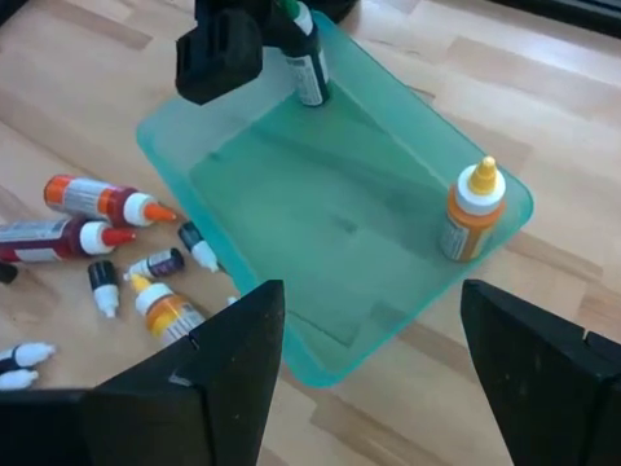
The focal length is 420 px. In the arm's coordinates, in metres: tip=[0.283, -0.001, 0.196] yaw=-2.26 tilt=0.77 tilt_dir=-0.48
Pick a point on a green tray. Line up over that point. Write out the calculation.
Green tray: pixel (357, 221)
Spot straight below the gripper: (414, 366)
Offset right in the image ≈ -0.039 m
Offset up in the image ≈ 0.114 m
Image right, in the arm's axes = (cos(yaw), sin(yaw)) = (cos(-2.26), sin(-2.26)) = (-0.636, -0.772)
Image up, in the arm's axes = (-sin(yaw), cos(yaw)) = (0.772, -0.636)
Move = offset right × image right + offset up × image up = -0.039 × (-0.636, -0.772) + 0.114 × (0.772, -0.636) = (0.113, -0.042) m
Goal = tip + move = (0.283, -0.001) + (0.113, -0.042) = (0.396, -0.043) m
Length of the move = √(0.113² + (-0.042)²) = 0.121 m
Lined up to begin with (within 0.02 m)? 0.121 ≥ 0.02, so no
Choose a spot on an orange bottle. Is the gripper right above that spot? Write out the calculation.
Orange bottle: pixel (471, 211)
Spot straight below the gripper: (414, 366)
Offset right in the image ≈ 0.041 m
Offset up in the image ≈ 0.081 m
Image right, in the arm's axes = (cos(yaw), sin(yaw)) = (cos(-2.26), sin(-2.26)) = (-0.636, -0.772)
Image up, in the arm's axes = (-sin(yaw), cos(yaw)) = (0.772, -0.636)
Move = offset right × image right + offset up × image up = 0.041 × (-0.636, -0.772) + 0.081 × (0.772, -0.636) = (0.036, -0.083) m
Goal = tip + move = (0.283, -0.001) + (0.036, -0.083) = (0.319, -0.084) m
Length of the move = √(0.036² + (-0.083)²) = 0.090 m
Lined up (within 0.02 m)? 0.090 ≥ 0.02, so no
